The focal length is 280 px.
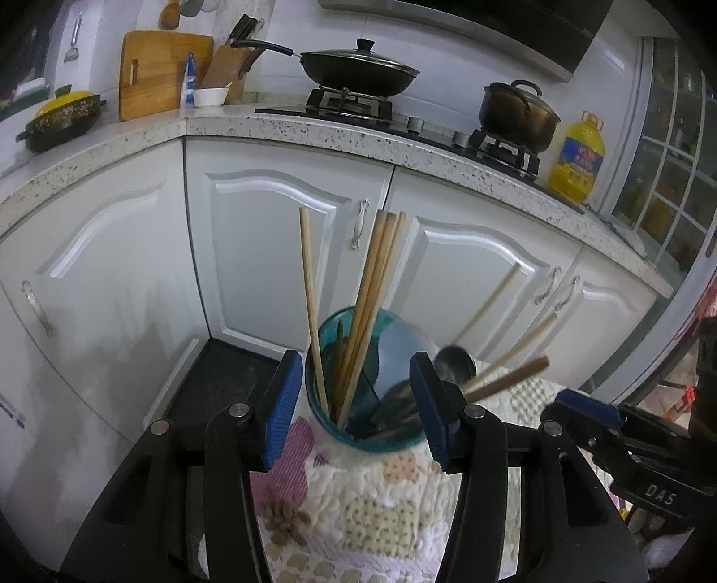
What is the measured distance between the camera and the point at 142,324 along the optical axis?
0.484m

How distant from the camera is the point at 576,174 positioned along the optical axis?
663 mm

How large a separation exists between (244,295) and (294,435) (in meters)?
0.506

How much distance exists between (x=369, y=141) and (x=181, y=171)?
412mm

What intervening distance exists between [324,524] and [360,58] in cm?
80.2

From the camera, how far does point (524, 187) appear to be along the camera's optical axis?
15.35 inches

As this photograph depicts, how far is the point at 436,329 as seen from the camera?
655mm

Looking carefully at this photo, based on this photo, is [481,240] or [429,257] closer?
[481,240]

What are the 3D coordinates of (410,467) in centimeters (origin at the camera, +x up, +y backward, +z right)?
(-19.8, -26.4, 6.3)

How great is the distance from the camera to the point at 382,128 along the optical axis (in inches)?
19.26

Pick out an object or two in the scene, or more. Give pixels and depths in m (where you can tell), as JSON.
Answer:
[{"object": "oil bottle", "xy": [576, 156]}, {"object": "teal insert", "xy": [316, 386], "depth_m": 0.199}, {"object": "cutting board", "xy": [157, 71]}, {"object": "speckled counter", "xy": [314, 130], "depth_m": 0.397}]

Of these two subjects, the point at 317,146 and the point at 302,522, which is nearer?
the point at 302,522

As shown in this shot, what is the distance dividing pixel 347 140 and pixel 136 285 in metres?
0.502

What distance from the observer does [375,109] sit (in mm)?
631

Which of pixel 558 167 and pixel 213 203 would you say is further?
pixel 558 167

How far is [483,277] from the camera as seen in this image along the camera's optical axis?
21.31 inches

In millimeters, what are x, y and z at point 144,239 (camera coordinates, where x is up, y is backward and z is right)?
(108, -433, -428)

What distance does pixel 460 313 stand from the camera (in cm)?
60.9
